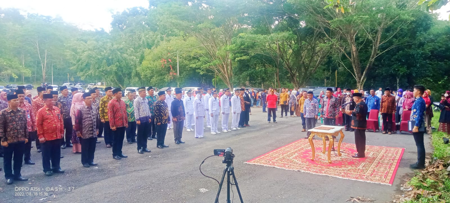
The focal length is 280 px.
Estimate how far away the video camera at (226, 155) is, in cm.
357.6
